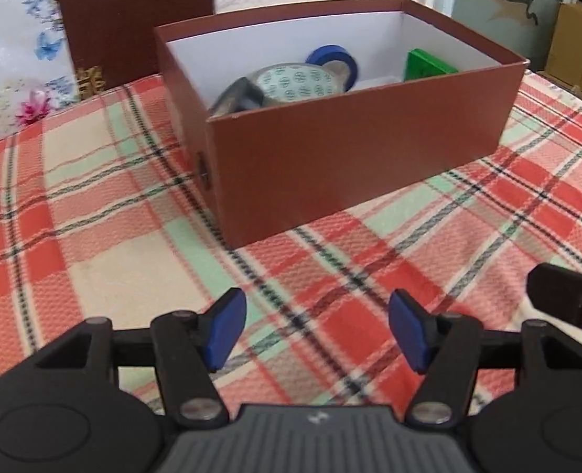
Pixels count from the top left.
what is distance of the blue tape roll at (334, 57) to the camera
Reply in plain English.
37.1 cm.
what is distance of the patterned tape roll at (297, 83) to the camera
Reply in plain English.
37.5 cm.
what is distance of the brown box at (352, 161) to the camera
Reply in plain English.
25.6 cm.
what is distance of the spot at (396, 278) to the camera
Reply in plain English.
24.8 cm.
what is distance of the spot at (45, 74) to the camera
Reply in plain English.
37.5 cm.
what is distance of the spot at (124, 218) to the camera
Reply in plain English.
28.2 cm.
